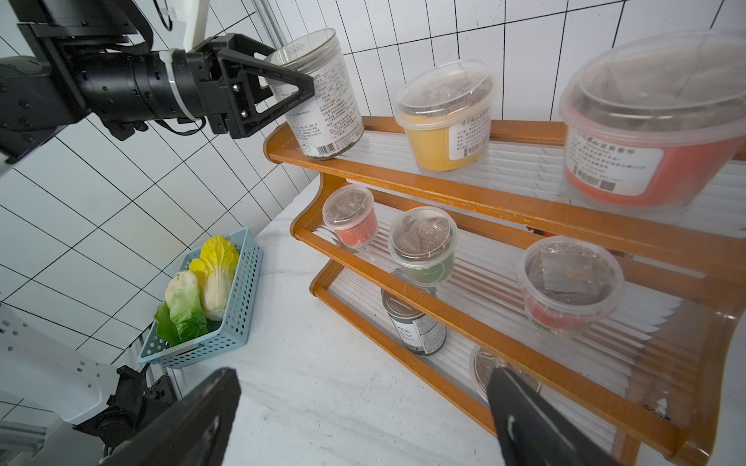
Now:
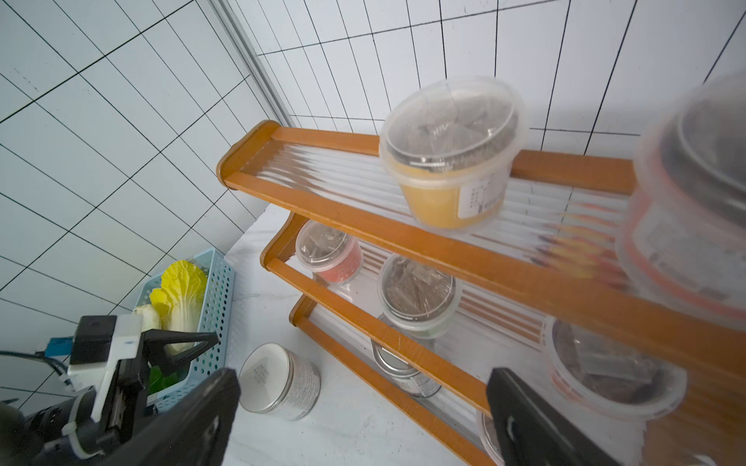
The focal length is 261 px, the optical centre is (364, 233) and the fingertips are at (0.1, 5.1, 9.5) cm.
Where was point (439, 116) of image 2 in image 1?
[437, 85]
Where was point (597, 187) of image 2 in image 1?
[559, 143]
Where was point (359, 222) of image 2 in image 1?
[376, 174]
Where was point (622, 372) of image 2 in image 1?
[577, 288]
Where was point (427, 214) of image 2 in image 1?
[427, 158]
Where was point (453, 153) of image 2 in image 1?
[443, 102]
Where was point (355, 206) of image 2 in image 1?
[374, 165]
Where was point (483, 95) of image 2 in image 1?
[469, 72]
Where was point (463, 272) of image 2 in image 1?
[451, 197]
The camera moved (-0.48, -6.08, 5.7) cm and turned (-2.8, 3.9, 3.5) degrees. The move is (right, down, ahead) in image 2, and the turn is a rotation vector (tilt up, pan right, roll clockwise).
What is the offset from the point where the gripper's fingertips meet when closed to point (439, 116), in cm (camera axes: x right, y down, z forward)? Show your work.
In image 1: (437, 85)
Lens distortion: small, but non-square pixels can throw off triangulation
Depth ≈ 14.4 cm
Right of the camera ≈ 4.2 cm
Down from the camera ≈ -6.0 cm
From the fingertips = (right, down, depth) − fingertips = (4.2, -6.0, 14.4) − (0.1, 5.1, 9.5) = (4.1, -11.1, 4.9) cm
Between the fingers? no
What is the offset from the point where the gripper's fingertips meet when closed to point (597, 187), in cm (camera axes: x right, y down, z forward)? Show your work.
In image 1: (559, 143)
Lens distortion: small
With the camera's turn undone = (559, 143) rotated by (2.8, -3.9, -3.5) degrees = (530, 122)
Shift in x = 530 − 597 = -67 px
Pixels from centre = 530 − 364 = 166 px
Depth = (focal length × move right − pixels from centre × move ahead) / shift = (261 × (-0.48) − 166 × 5.7) / (-67) = (-125.28 − 946.2) / (-67) = -1071.48 / (-67) = 16.0 cm
Right of the camera ≈ 14.3 cm
Down from the camera ≈ -2.6 cm
From the fingertips = (right, down, depth) − fingertips = (14.3, -2.6, 16.0) − (0.1, 5.1, 9.5) = (14.2, -7.7, 6.5) cm
Between the fingers? no
